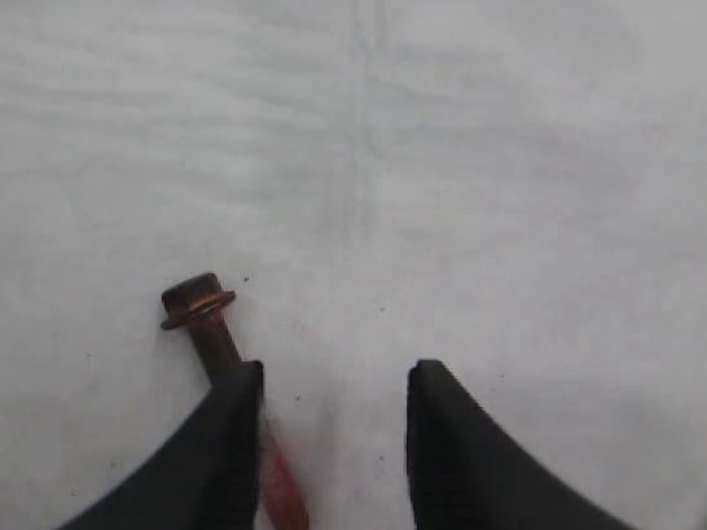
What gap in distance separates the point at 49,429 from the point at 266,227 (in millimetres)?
77

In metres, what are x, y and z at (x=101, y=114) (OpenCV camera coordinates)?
(-0.068, -0.040, 0.168)

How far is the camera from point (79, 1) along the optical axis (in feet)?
0.545

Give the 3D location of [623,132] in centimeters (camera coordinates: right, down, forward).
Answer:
(7.9, -3.9, 18.8)

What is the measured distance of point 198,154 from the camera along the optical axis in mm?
171

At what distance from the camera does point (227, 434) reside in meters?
0.085

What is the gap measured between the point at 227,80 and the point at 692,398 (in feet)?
0.534

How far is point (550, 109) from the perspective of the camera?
184mm

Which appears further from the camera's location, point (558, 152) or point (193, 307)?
point (558, 152)

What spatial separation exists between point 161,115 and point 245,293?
54 millimetres

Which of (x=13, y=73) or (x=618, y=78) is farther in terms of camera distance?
(x=618, y=78)

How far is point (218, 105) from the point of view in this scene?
17.2cm

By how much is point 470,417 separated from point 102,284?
115 mm

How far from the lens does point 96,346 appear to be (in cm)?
16.9

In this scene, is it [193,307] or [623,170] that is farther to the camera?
[623,170]

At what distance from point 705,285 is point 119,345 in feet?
0.553

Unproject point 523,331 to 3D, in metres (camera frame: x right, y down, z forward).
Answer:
(0.049, 0.019, 0.185)

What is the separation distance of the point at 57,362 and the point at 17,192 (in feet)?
0.151

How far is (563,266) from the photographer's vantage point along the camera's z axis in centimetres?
18.6

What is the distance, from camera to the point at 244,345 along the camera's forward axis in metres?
0.175

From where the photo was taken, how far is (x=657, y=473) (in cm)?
19.2
